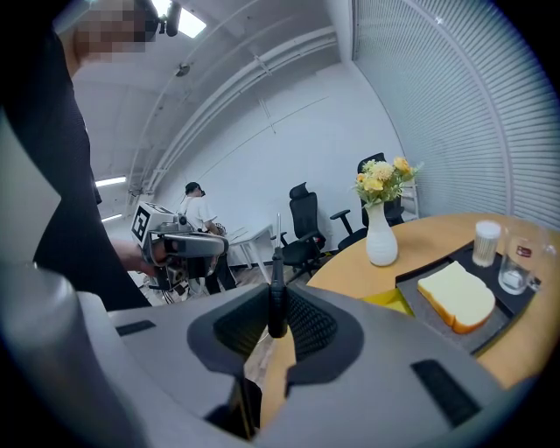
(1) What depth does the camera see pixel (309, 168) at?
Solution: 1.64 metres.
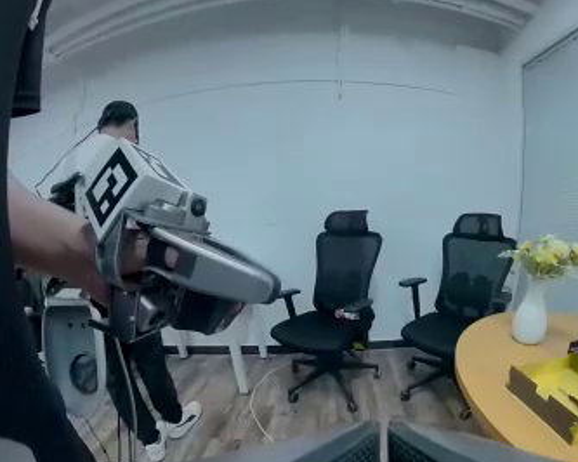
(2) What depth does the camera see pixel (445, 297) at?
Solution: 1.50 metres.
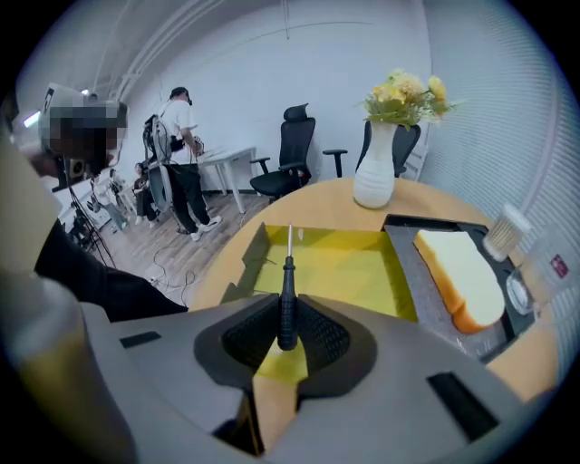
(3) What depth does the camera see pixel (248, 197) at?
Solution: 2.11 metres.
